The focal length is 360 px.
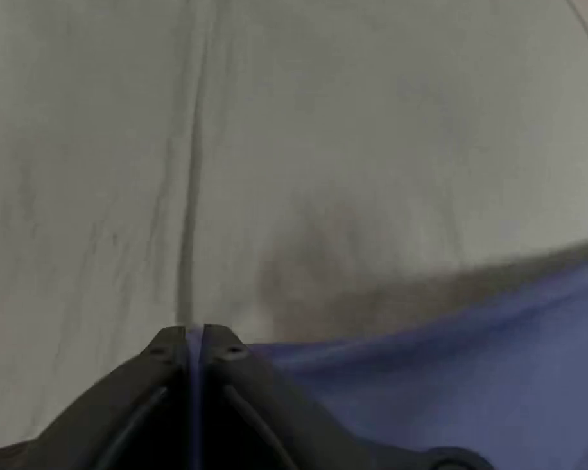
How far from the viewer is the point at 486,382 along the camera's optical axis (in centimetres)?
19.1

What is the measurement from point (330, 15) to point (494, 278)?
21.1 cm

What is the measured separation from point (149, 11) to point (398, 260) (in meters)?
0.229

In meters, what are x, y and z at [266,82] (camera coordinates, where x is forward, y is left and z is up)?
(0.209, 0.014, 0.092)

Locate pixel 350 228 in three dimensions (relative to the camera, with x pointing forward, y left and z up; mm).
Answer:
(193, -30, 3)

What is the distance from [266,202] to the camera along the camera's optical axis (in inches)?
7.34

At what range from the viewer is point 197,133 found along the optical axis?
18.9 cm

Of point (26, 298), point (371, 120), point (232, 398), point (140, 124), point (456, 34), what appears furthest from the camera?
point (456, 34)

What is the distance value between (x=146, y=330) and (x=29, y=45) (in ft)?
0.692

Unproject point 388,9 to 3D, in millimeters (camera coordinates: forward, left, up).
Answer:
(261, -89, 178)

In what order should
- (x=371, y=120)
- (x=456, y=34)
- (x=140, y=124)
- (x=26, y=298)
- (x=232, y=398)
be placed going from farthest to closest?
(x=456, y=34)
(x=371, y=120)
(x=140, y=124)
(x=26, y=298)
(x=232, y=398)

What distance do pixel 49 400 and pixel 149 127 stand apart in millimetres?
154

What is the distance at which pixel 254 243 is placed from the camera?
0.589 feet

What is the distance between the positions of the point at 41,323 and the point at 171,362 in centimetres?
10.5

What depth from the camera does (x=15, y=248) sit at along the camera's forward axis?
0.488ft

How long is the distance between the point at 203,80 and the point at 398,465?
208 millimetres

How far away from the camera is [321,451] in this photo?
62 mm

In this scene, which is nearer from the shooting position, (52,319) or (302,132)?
(52,319)

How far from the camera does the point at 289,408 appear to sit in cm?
7.4

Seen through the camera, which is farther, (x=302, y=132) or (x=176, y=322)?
(x=302, y=132)

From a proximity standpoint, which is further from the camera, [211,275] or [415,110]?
[415,110]

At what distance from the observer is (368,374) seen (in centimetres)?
17.9

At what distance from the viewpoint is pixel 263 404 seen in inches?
2.95
